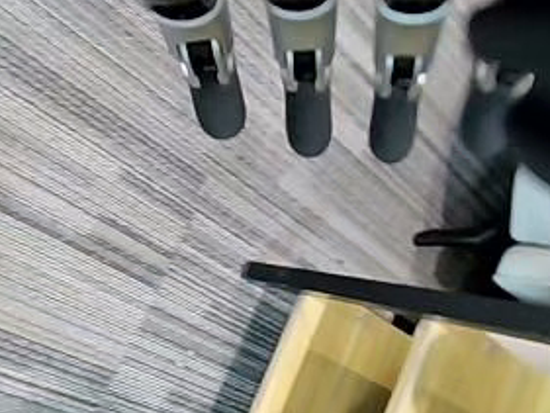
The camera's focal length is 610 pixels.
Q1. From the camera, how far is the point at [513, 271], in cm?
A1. Maybe 79.4 centimetres.

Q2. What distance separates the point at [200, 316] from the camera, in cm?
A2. Somewhere near 72.2 centimetres.

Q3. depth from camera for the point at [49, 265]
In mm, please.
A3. It's roughly 636 millimetres from the lens.

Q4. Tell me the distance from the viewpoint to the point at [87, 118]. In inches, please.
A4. Roughly 25.6 inches.

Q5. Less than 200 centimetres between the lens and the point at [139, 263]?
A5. Yep.

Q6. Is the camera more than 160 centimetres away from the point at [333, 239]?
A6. Nope.

